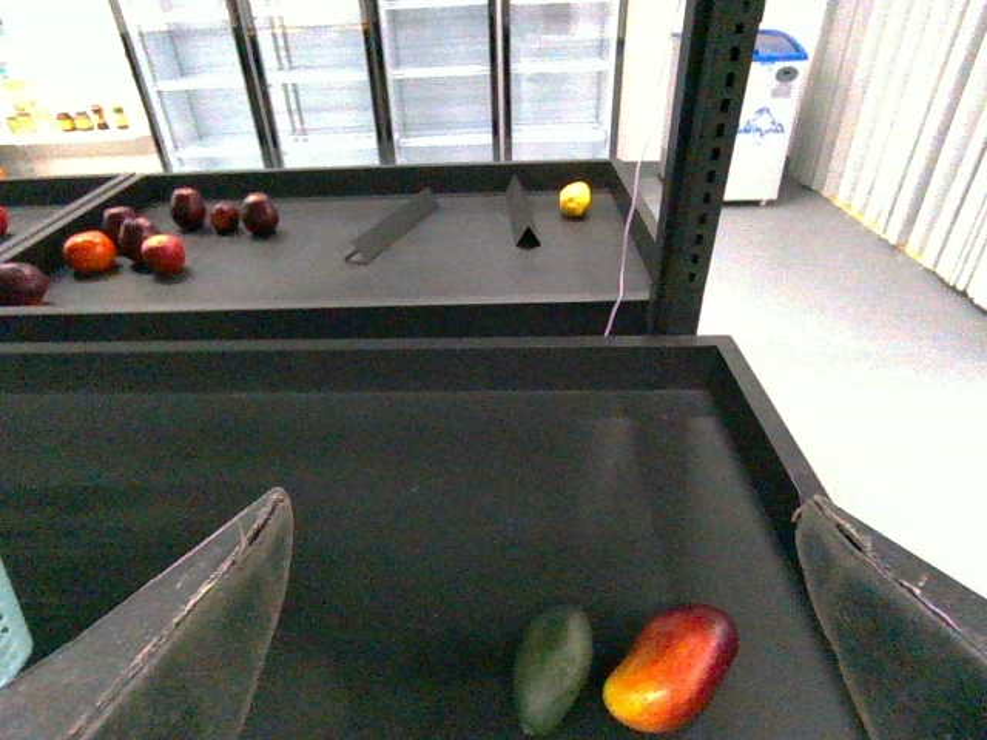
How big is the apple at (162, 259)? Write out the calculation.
Physical size ~ 7.5 cm
Opposite edges: (162, 235), (162, 275)
Size in the image = 275 - 235 = 40 px
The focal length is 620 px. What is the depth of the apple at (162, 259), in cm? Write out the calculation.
Distance from the camera = focal length * physical size / size in the image = 620 * 7.5 / 40 = 116.2 cm
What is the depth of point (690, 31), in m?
0.64
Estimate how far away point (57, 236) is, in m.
1.19
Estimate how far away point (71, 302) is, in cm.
107.3
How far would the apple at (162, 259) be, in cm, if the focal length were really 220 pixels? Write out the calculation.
Distance from the camera = focal length * physical size / size in the image = 220 * 7.5 / 40 = 41.2 cm
